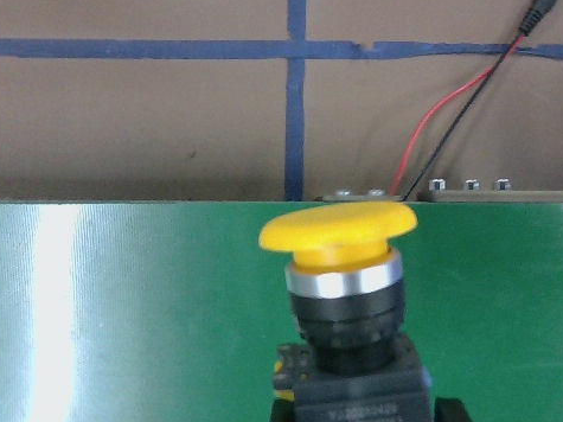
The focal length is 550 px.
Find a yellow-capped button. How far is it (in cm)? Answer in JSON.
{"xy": [338, 236], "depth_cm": 14.0}
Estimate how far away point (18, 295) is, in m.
0.25
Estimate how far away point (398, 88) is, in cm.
32.4
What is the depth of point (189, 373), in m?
0.26
